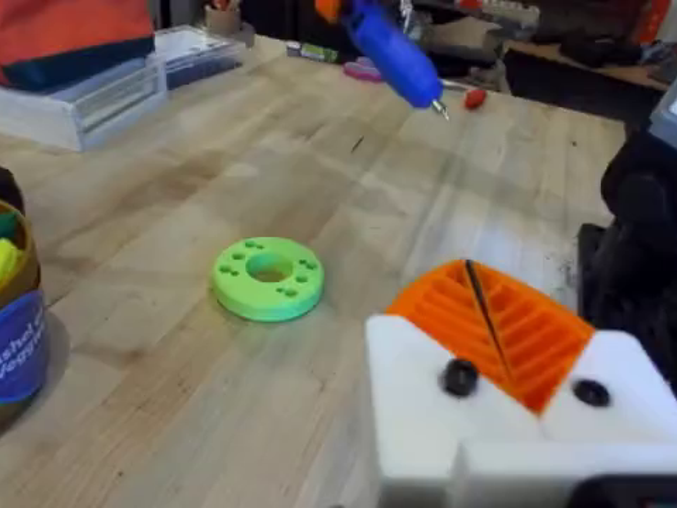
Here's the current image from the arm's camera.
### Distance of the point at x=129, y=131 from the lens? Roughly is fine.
61 cm

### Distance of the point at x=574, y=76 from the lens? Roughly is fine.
168 cm

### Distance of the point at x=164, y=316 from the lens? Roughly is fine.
38 cm

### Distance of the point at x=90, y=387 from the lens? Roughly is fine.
33 cm

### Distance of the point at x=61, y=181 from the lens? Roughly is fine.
51 cm

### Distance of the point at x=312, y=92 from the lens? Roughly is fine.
79 cm

